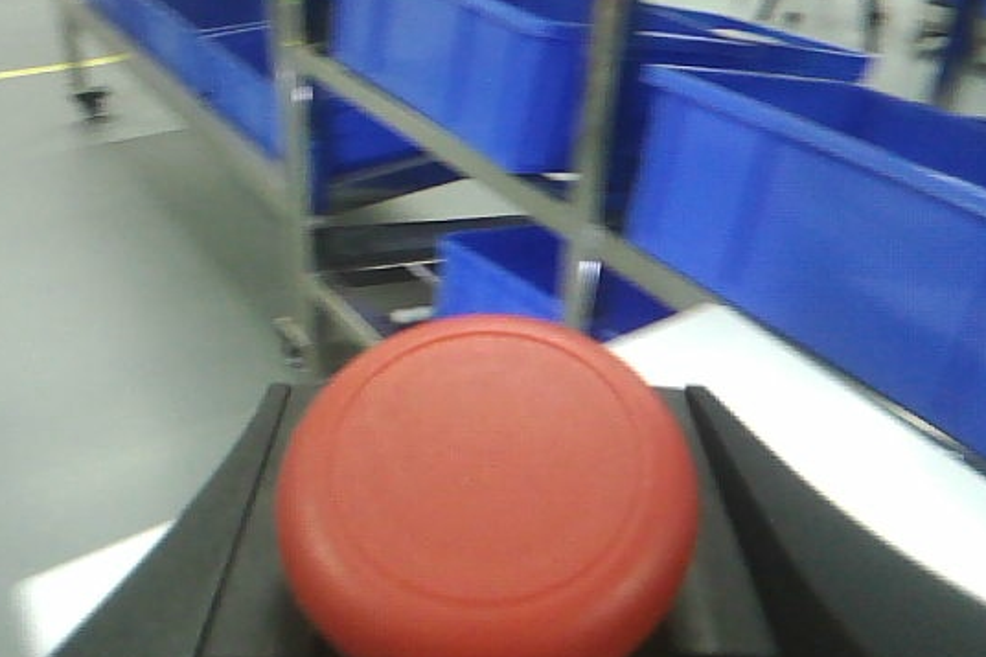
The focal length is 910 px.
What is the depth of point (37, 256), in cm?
207.5
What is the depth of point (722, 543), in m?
0.091
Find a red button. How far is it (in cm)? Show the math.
Position in the image: (488, 479)
Edges: (278, 498), (696, 498)
Span in the image = 696 - 278 = 418 px
Actual span ~ 3.7 cm
Distance from the camera = focal length * actual span / span in the image = 910 * 3.7 / 418 = 8.1 cm
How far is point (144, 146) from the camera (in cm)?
261.4
